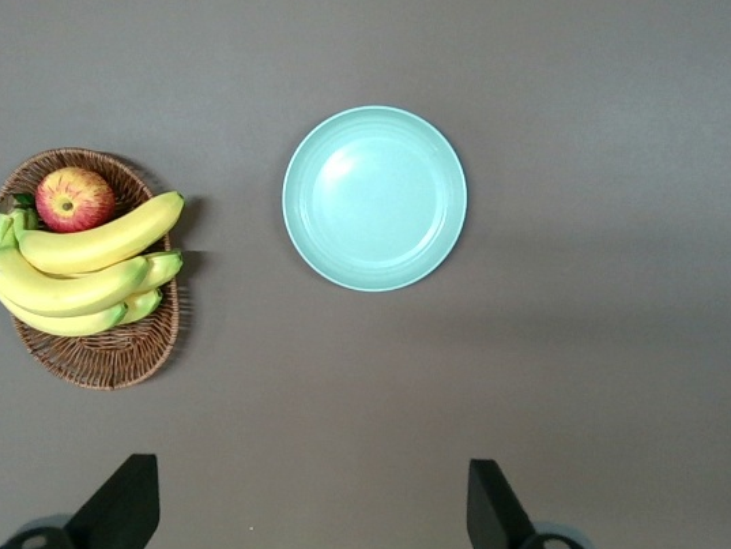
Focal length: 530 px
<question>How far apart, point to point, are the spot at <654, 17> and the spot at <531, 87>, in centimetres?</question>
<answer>About 13.8 cm, straight-line.</answer>
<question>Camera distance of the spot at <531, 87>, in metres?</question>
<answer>Looks like 0.572 m.</answer>
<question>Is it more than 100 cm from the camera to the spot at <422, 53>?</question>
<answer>no</answer>
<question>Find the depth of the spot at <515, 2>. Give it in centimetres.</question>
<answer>Roughly 55.7 cm from the viewpoint.</answer>
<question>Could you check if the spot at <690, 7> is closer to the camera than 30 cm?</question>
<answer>no</answer>
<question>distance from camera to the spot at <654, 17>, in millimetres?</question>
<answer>I'd say 557 mm.</answer>
